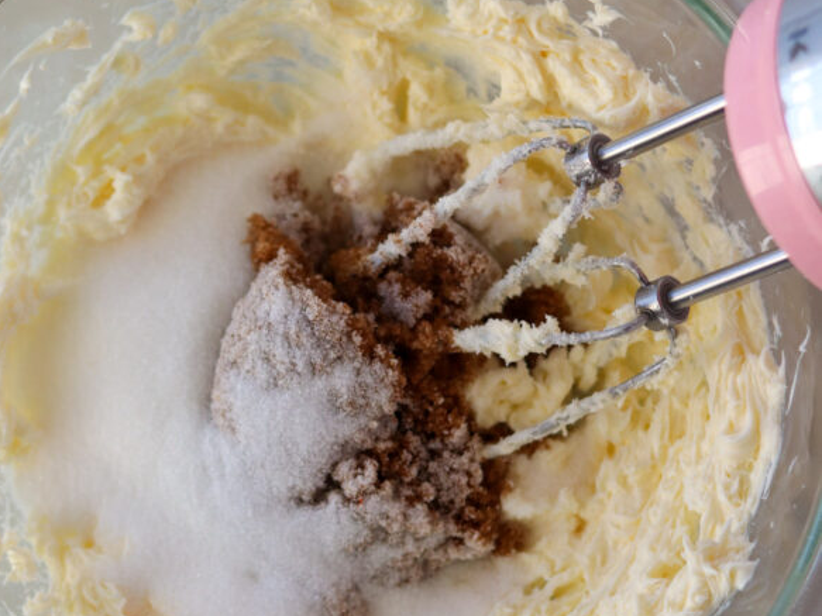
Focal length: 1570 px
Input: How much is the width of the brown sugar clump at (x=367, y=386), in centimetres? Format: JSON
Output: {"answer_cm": 7}
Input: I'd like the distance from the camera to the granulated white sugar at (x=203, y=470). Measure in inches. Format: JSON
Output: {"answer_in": 13}
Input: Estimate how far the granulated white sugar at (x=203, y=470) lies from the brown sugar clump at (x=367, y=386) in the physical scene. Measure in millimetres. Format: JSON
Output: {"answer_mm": 40}
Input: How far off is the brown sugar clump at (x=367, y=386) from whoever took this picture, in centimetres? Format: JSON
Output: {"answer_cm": 31}
